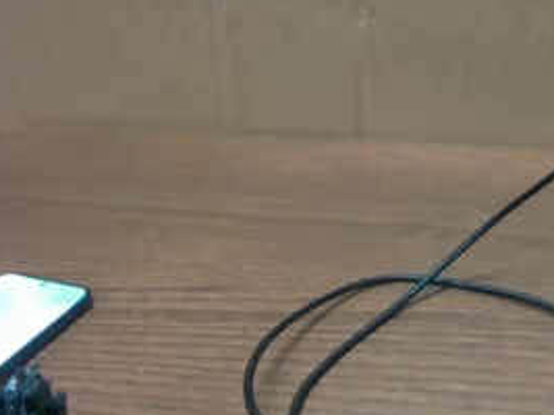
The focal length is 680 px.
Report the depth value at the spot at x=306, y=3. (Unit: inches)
Roughly 24.1 in.
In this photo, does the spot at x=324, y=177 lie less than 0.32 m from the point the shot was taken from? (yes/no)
no
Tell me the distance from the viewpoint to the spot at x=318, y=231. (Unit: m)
I'd estimate 0.507 m.
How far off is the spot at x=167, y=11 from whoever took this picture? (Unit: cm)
About 66.9 cm.
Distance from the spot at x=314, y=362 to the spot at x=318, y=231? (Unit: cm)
roughly 14.1 cm
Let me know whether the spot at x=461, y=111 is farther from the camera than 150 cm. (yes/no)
no
